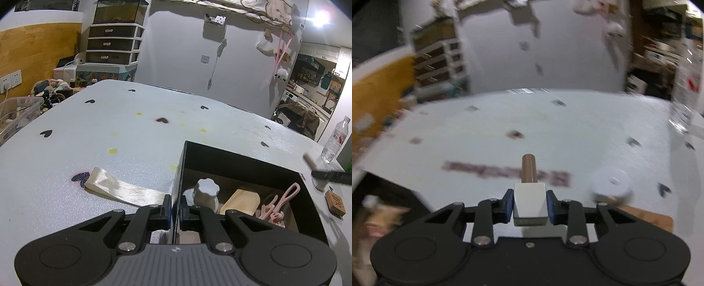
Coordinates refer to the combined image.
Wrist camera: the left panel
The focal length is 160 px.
What depth would a depth sensor at the camera report for the table near (132,136) (cm)?
=> 30.7
Which is at less depth: the surface at (132,107) or the black box near (242,159)?
=> black box near (242,159)
Tell me if the surface at (204,203) is beyond 38 centimeters from the camera.
=> no
Roughly how far is the black box near (242,159) from the table near (132,136) in the actual scene (cm)?
=> 20.4
